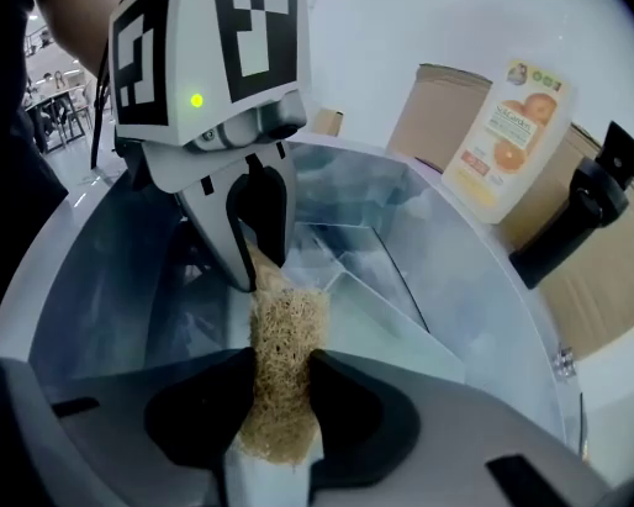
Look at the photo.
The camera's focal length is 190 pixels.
Tell me which of the spot at <305, 292> and the spot at <387, 207> is more distant from the lens. Format: JSON
Answer: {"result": "spot at <387, 207>"}
Farther one, the spot at <211, 267> or the spot at <269, 408>? Format: JSON
Answer: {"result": "spot at <211, 267>"}
What distance separates the spot at <387, 207> from the spot at <237, 131>? Give it in millimetres. Format: JSON
Answer: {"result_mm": 286}
How far back from the lens is the spot at <397, 126>? Give it in millimetres. Format: JSON
Answer: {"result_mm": 449}
Find the distance between the spot at <268, 378> and the camera. Give it in millimetres. Format: JSON
Answer: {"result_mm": 83}
Could you estimate how far the spot at <237, 131> is from the camera? Give it in millimetres. Format: JSON
Answer: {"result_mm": 80}
how far between the spot at <397, 126> and the spot at <269, 408>
Give it in millimetres. Format: JSON
Answer: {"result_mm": 619}
